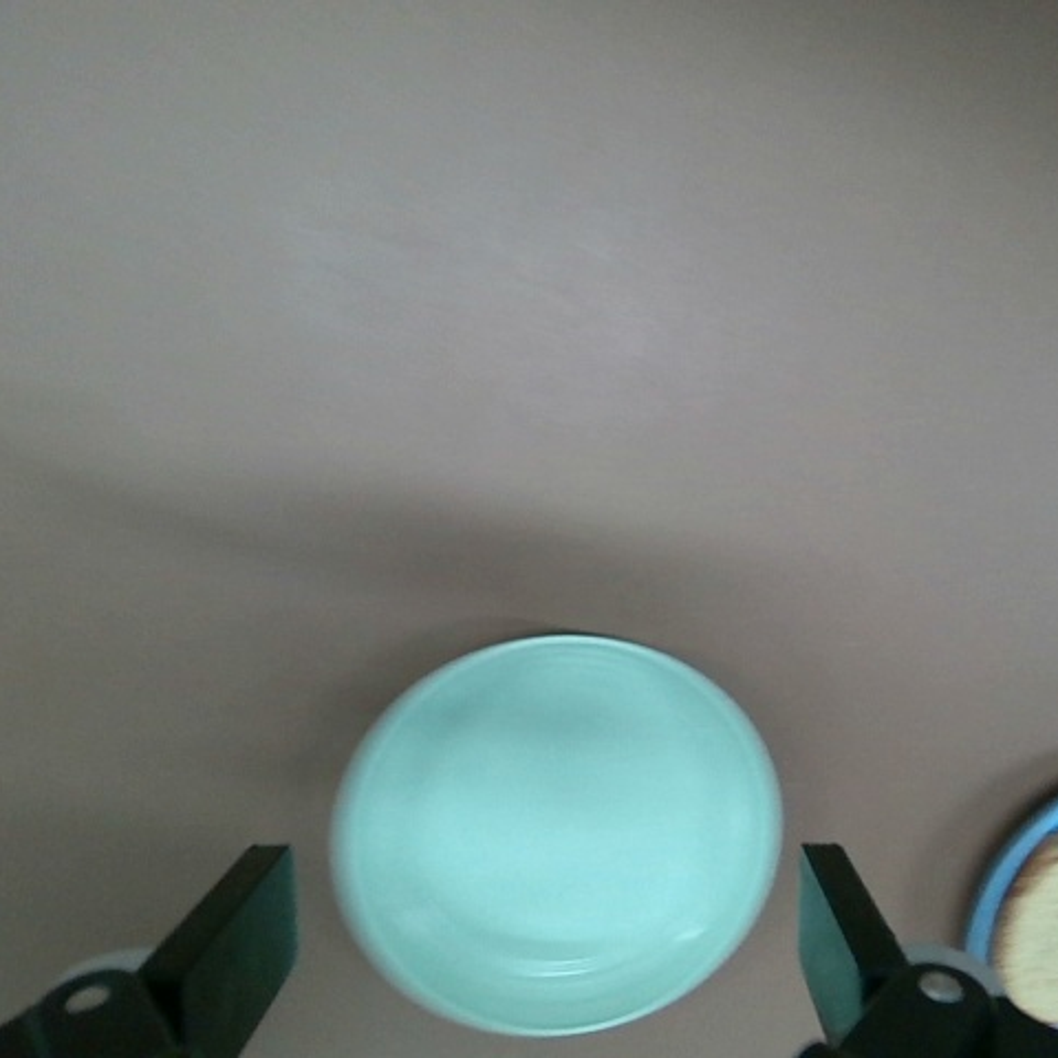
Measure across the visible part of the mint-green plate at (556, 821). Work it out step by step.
Real size ≈ 21.4 cm
Opposite edges: (333, 835), (779, 835)
Apparent size = 779 − 333 = 446 px
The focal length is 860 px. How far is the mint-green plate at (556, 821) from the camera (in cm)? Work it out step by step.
Distance from the camera = focal length × real size / apparent size = 860 × 21.4 / 446 = 41.3 cm
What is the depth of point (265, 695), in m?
0.389
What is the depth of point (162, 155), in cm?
34.6
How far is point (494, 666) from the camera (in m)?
0.393
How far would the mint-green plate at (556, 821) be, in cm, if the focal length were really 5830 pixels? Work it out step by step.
Distance from the camera = focal length × real size / apparent size = 5830 × 21.4 / 446 = 279.7 cm
